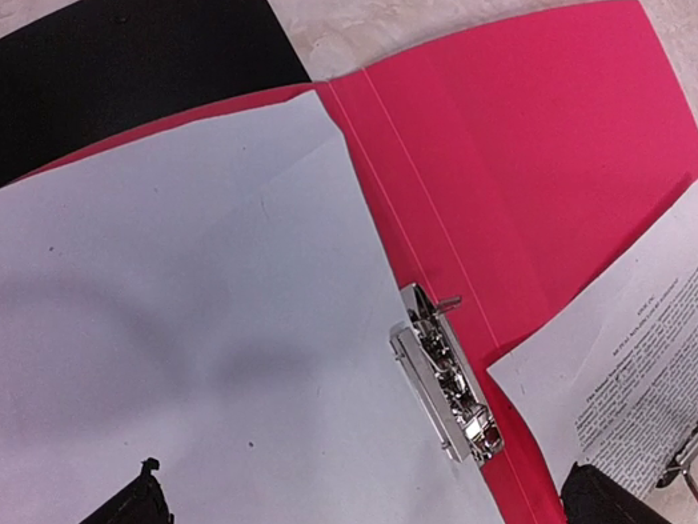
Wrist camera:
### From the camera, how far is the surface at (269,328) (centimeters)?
18.1

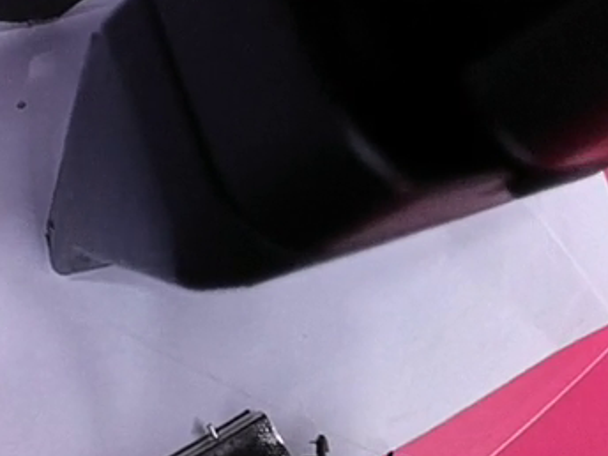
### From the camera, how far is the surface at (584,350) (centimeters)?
12.9

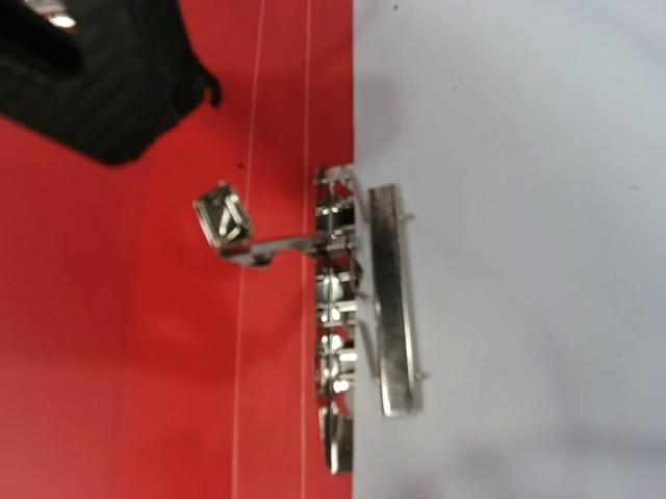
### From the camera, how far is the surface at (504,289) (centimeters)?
15.3

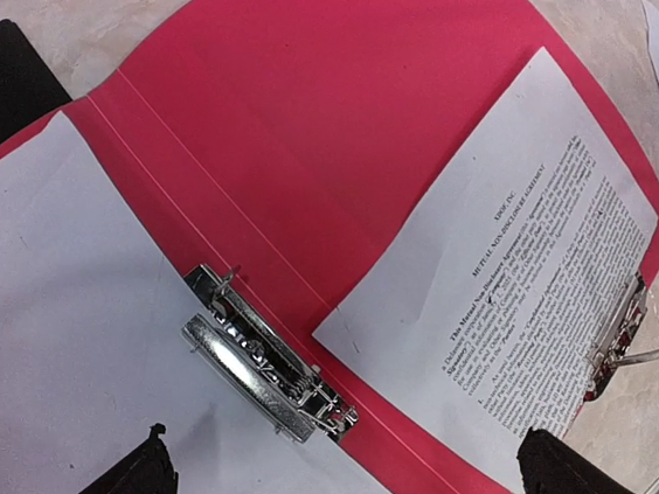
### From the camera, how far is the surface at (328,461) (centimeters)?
16.0

